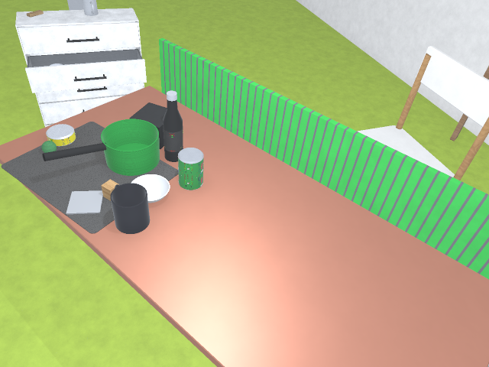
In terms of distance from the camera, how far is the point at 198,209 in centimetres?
112.6

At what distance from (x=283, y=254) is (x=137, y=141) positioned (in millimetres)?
631

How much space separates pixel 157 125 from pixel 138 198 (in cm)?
29.8

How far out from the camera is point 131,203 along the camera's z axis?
1081 millimetres

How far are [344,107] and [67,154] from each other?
87.55 inches

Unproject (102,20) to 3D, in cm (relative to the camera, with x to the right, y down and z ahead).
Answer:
(-70.8, -81.1, 196.2)

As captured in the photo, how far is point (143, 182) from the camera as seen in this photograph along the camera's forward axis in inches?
45.73

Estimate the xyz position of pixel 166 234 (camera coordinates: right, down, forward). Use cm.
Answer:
(-20.6, 13.5, 104.7)

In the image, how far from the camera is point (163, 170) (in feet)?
4.043

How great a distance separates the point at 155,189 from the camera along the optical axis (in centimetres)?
116.2

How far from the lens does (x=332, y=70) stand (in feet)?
10.920

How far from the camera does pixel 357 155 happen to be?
1202 mm

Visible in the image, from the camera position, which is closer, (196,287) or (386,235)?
(196,287)

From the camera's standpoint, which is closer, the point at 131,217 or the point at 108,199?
the point at 131,217

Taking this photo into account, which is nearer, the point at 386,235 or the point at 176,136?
the point at 386,235

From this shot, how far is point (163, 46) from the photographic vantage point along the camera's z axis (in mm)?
1559

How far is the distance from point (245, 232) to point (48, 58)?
61.23 inches

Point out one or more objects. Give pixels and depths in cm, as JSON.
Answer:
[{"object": "pot", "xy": [122, 140], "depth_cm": 129.3}, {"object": "bottle", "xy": [173, 128], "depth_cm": 118.6}]
